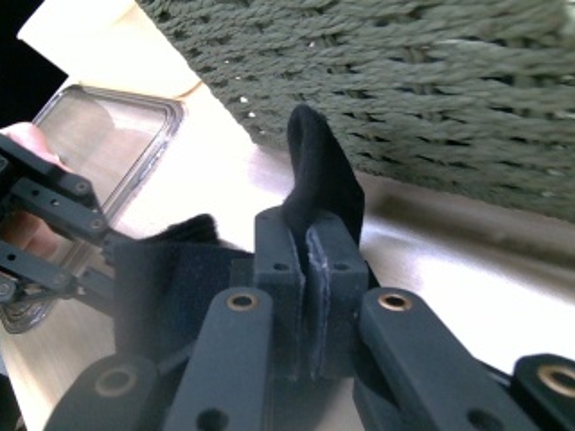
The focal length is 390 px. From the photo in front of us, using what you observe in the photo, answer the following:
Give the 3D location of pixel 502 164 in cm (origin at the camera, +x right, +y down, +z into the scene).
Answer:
(6.4, -1.5, 12.2)

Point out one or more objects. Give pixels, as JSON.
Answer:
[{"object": "sock", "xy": [320, 175]}]

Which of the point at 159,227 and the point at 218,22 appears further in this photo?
the point at 159,227

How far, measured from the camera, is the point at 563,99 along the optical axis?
0.301ft

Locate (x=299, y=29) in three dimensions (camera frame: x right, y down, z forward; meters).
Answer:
(0.003, -0.057, 0.120)

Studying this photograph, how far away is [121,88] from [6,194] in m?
0.216

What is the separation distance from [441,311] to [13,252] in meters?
0.181

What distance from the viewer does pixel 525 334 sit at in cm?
11.8

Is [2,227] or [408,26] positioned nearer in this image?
[408,26]

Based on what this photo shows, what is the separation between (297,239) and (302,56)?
0.068 m

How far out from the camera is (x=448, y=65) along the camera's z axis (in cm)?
10.1

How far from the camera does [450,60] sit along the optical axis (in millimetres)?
99

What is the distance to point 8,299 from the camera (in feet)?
0.524

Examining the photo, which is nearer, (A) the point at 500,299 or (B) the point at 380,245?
(A) the point at 500,299

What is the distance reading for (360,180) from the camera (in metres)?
0.176

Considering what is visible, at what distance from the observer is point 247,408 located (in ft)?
0.154

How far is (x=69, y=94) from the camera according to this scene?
1.513ft

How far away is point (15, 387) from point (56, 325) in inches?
1.64
